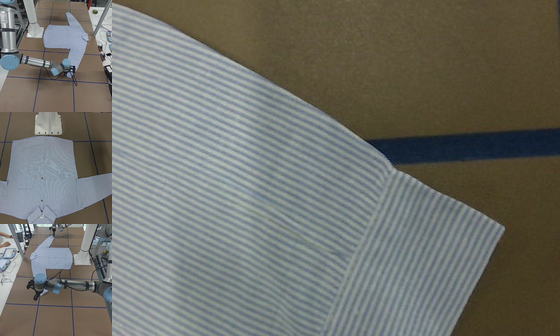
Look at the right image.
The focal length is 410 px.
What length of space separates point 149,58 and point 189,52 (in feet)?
0.054

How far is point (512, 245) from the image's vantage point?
0.150 m

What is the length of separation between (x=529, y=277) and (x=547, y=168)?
4.0cm

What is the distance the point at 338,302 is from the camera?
0.152 metres

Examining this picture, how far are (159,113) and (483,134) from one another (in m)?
0.124

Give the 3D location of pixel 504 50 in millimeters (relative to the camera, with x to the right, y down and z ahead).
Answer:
(62, -43, 155)

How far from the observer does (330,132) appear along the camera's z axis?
0.157 meters

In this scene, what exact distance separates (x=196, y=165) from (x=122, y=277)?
0.052m

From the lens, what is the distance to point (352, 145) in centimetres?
15.6

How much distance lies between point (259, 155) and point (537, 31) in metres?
0.113

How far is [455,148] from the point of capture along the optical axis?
0.153 metres

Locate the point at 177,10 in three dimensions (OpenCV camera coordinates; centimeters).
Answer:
(-6.3, -6.3, 16.5)

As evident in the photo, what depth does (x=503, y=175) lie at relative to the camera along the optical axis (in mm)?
152

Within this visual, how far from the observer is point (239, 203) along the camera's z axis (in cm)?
15.8

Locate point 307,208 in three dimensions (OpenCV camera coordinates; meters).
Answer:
(-0.011, 0.015, 0.156)

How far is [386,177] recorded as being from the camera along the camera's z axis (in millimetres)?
155

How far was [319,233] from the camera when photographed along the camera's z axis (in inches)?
6.10
